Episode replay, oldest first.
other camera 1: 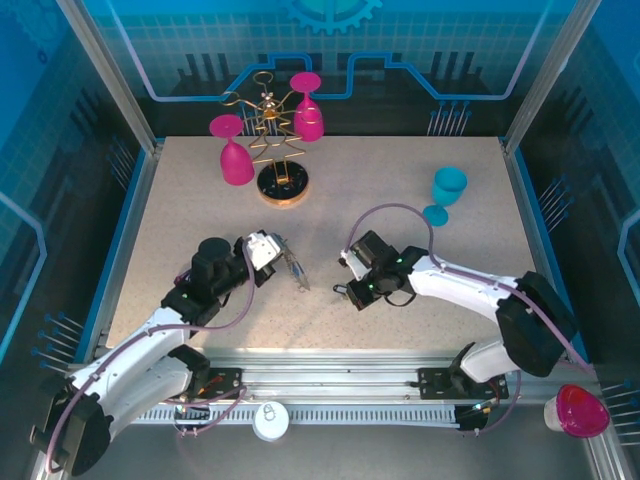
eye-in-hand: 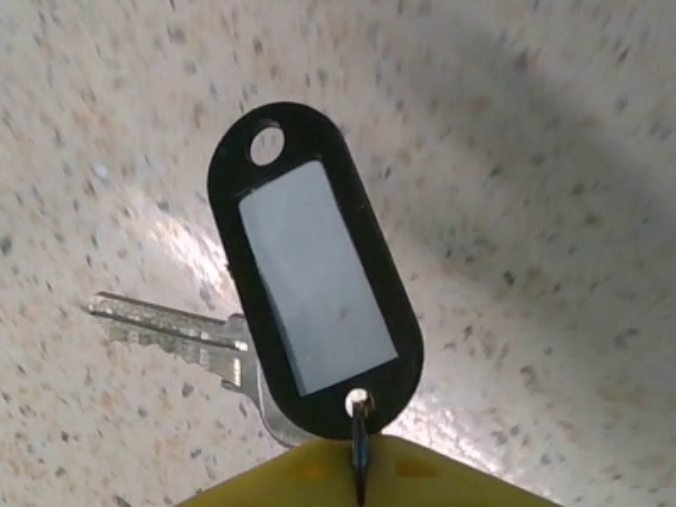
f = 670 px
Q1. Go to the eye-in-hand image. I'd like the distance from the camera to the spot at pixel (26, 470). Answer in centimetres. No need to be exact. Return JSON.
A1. {"result_cm": 18}

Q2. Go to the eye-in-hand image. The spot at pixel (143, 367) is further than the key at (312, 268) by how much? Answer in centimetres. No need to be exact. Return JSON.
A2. {"result_cm": 7}

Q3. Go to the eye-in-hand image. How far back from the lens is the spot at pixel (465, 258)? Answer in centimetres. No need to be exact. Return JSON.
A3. {"result_cm": 14}

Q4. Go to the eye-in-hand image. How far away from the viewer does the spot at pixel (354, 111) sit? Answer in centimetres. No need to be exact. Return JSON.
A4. {"result_cm": 14}

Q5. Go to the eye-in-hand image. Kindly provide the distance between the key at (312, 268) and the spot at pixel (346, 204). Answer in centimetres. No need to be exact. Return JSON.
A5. {"result_cm": 1}

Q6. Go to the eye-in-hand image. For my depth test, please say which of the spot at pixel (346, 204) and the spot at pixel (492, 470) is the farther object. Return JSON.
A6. {"result": "spot at pixel (492, 470)"}

